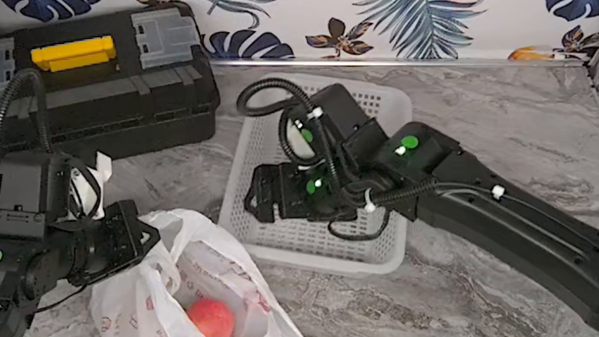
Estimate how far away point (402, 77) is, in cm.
123.1
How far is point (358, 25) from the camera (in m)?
1.22
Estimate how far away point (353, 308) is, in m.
0.93
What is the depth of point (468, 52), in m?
1.27
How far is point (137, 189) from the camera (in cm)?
104.8
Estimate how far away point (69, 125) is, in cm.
99.2
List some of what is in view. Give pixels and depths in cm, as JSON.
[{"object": "pink peach", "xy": [217, 318], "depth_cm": 83.8}, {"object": "black yellow toolbox", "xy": [108, 84], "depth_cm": 97.5}]
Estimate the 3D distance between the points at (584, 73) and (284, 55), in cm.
59.3
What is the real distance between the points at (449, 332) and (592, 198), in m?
0.36
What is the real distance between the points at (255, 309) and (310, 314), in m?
0.14
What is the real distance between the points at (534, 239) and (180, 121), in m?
0.63
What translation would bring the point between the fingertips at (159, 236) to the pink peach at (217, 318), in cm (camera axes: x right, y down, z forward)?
6.5, 12.2, 7.2
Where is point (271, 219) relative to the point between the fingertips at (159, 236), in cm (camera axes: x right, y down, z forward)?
13.6, -2.6, -4.4
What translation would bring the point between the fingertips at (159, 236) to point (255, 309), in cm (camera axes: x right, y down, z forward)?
11.6, 10.1, 4.2
